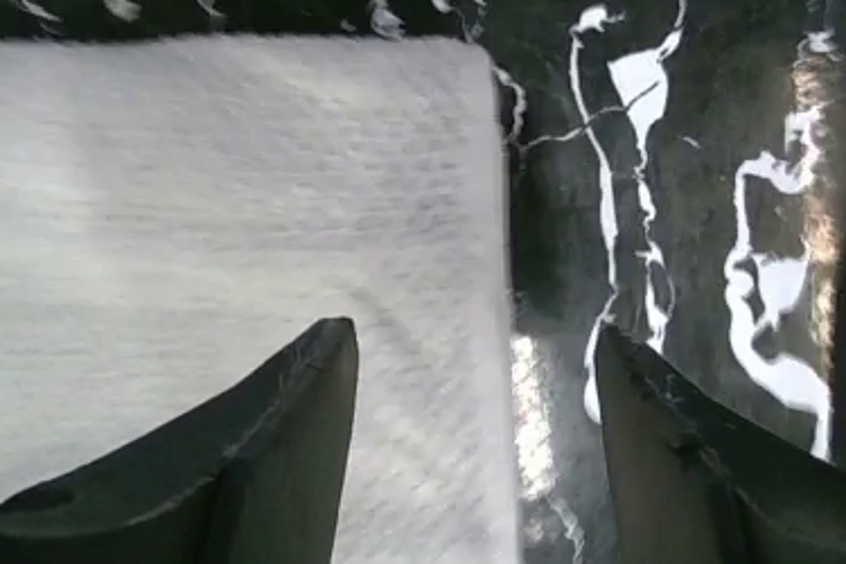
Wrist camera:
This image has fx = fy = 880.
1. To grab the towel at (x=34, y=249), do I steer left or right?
Pretty sure it's left.
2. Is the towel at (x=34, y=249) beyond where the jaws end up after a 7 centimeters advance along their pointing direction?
no
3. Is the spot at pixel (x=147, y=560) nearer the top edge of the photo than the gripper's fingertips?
No.
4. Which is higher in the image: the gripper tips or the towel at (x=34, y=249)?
The towel at (x=34, y=249) is higher in the image.
